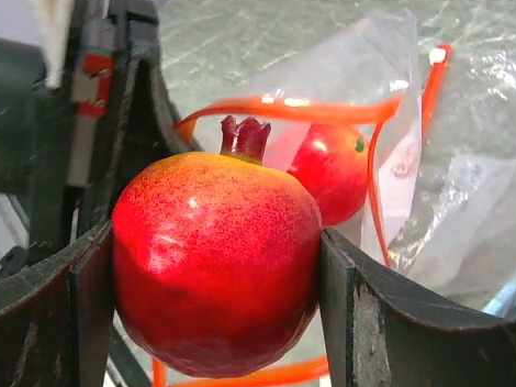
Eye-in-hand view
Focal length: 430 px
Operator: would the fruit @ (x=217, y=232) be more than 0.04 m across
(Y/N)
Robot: Y
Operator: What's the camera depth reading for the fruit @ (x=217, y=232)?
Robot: 0.116 m
